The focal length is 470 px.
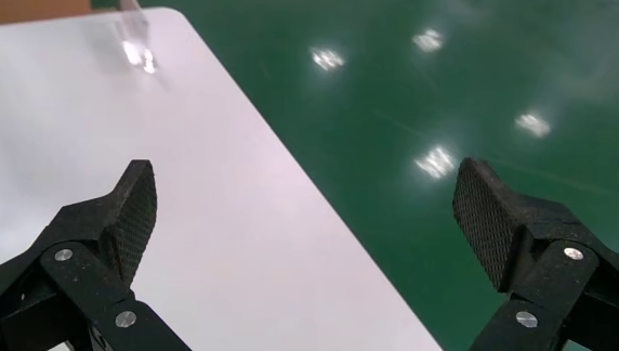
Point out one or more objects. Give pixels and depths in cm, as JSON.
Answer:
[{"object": "tabletop", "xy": [33, 156], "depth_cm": 66.6}]

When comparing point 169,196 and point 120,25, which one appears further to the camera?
point 120,25

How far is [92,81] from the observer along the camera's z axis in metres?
0.791

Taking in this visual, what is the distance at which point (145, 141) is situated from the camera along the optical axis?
0.713 m

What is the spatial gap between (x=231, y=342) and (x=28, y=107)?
0.513 meters

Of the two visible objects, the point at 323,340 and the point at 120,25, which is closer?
the point at 323,340

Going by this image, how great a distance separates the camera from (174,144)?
71.5cm

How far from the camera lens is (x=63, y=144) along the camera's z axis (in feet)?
2.257

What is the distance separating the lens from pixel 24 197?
2.029 feet

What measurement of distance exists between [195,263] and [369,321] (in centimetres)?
22.2

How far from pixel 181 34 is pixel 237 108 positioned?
0.251 m

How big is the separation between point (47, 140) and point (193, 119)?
0.224 meters

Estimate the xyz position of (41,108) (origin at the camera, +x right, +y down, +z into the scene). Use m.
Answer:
(-0.437, -0.108, 0.734)

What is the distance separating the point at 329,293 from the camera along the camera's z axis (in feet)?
1.922

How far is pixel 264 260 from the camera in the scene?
1.979ft

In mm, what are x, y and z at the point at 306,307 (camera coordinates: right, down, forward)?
(-4, 155, 570)

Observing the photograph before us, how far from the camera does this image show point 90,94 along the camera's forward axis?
2.519 feet
